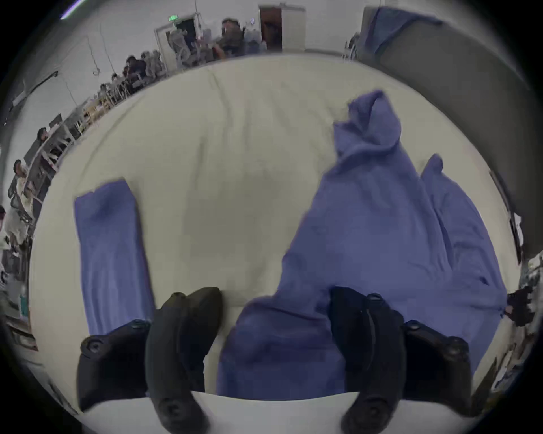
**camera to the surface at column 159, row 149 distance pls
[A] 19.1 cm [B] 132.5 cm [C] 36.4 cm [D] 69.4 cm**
[A]

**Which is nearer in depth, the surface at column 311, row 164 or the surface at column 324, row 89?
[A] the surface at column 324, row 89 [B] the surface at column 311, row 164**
[B]

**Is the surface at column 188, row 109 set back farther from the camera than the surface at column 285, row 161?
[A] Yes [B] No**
[A]

